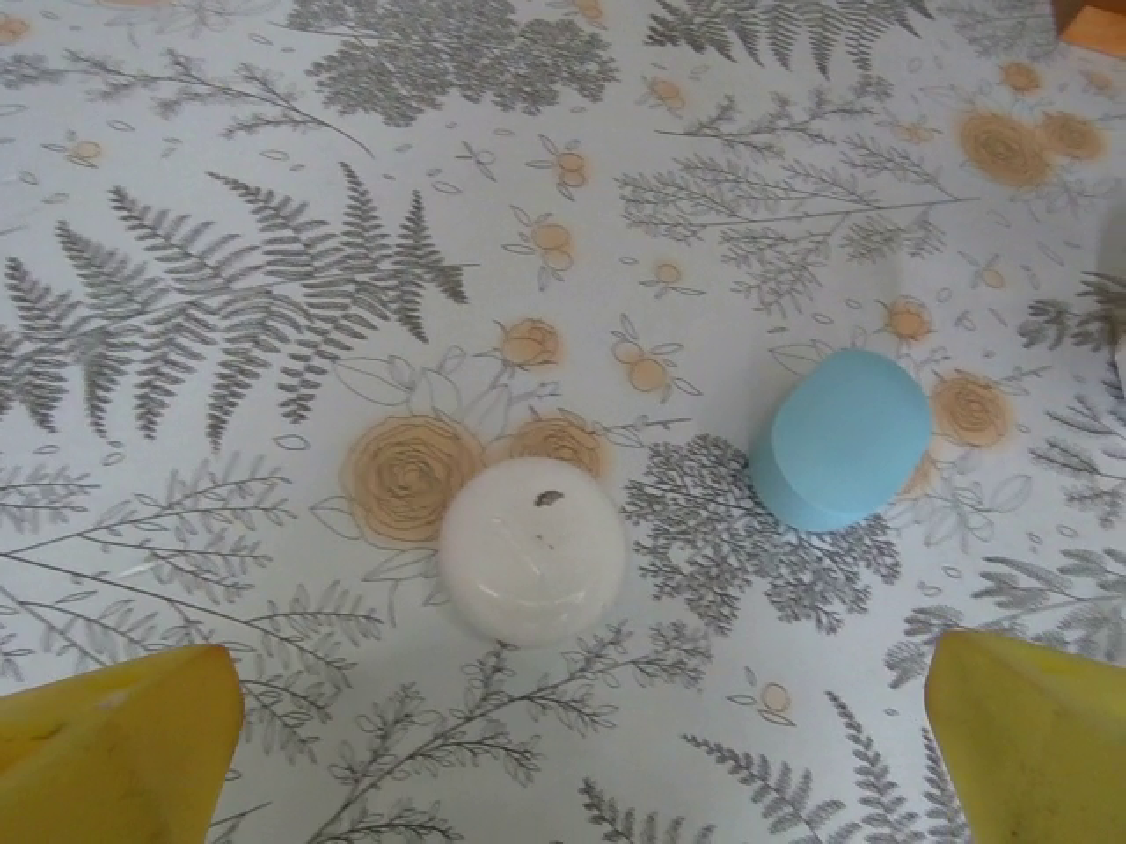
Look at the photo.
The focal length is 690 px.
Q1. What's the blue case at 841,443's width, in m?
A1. 0.040m

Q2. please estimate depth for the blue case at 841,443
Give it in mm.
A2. 193mm

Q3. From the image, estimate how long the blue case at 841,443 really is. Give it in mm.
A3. 60mm

